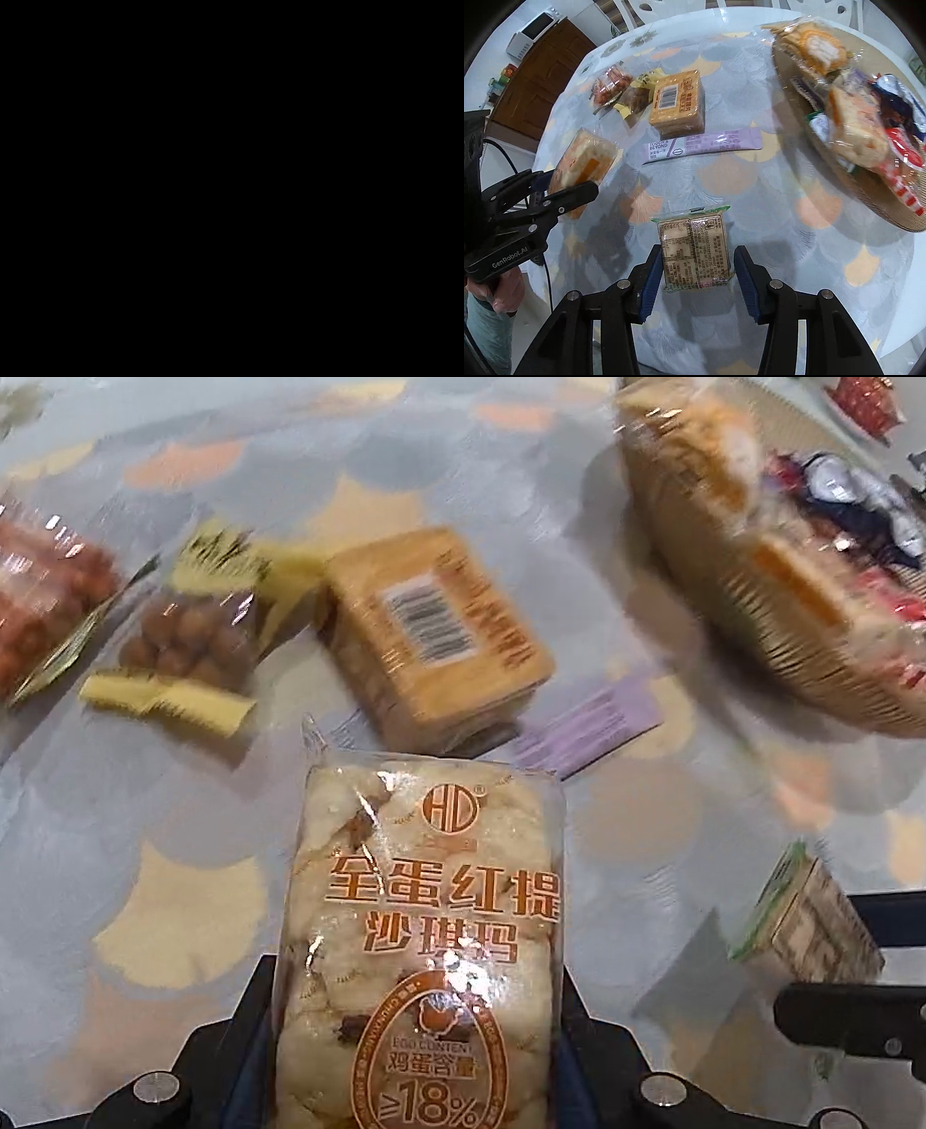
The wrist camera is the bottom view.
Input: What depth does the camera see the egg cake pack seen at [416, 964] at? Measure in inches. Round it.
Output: 3 in.
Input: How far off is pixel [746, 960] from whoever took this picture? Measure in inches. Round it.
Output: 6 in.
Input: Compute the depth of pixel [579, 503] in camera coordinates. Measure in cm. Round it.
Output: 31 cm.
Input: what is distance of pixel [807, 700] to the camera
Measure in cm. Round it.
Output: 24 cm.
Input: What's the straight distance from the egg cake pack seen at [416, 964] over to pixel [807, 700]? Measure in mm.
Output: 230 mm.
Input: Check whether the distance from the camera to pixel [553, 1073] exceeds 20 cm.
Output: No.
